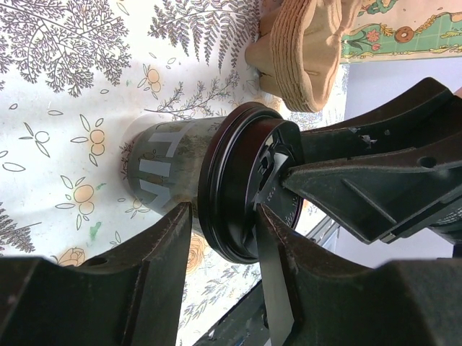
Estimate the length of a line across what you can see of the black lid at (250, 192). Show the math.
Physical size ≈ 8.7 cm
Edge pixels: (250, 102), (250, 262)
Size in the image = 262 - 102 = 160 px
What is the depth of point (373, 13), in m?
0.360
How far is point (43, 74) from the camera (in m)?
0.148
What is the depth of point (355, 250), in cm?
73.5
